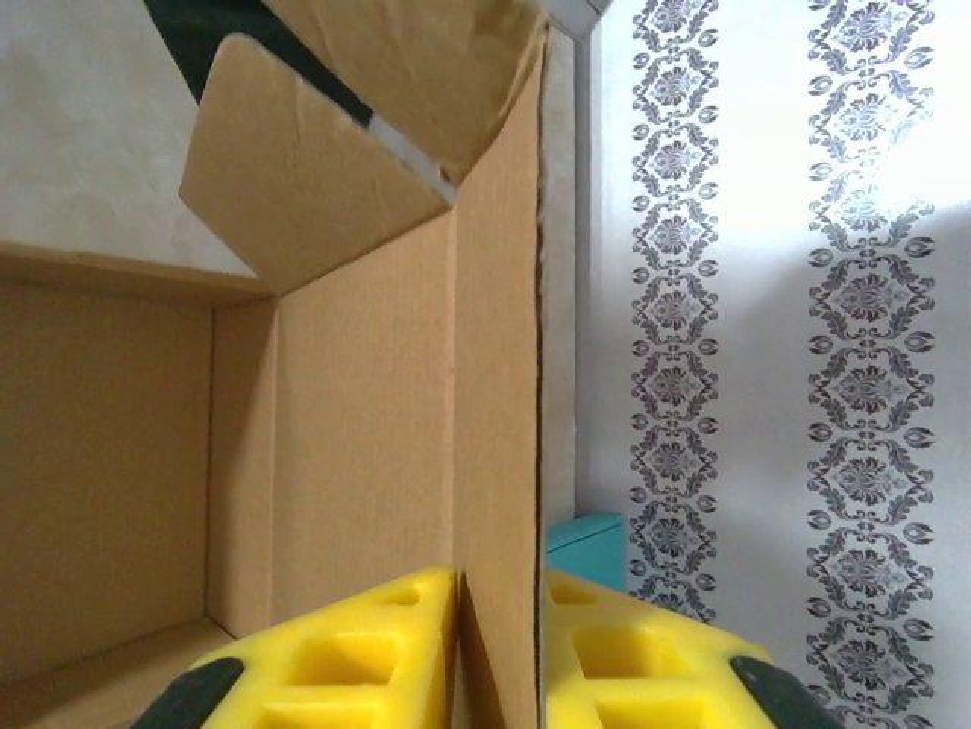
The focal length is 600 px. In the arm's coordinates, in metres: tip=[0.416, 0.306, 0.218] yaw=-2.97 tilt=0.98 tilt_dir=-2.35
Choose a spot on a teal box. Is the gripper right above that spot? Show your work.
Teal box: pixel (584, 547)
Spot straight below the gripper: (86, 489)
Error right in the picture ≈ 0.324 m
Error up in the picture ≈ -0.079 m
Picture right, in the arm's axes = (cos(yaw), sin(yaw)) = (cos(-2.97), sin(-2.97)) = (-0.985, -0.171)
Picture up, in the arm's axes = (-sin(yaw), cos(yaw)) = (0.171, -0.985)
Move = error right * picture right + error up * picture up = 0.324 * (-0.985, -0.171) + (-0.079) * (0.171, -0.985) = (-0.333, 0.022) m
New position = tip + move = (0.416, 0.306) + (-0.333, 0.022) = (0.083, 0.328) m
Length of the move = sqrt((-0.333)^2 + 0.022^2) = 0.334 m
Lined up (within 0.02 m)? 0.334 >= 0.02, so no
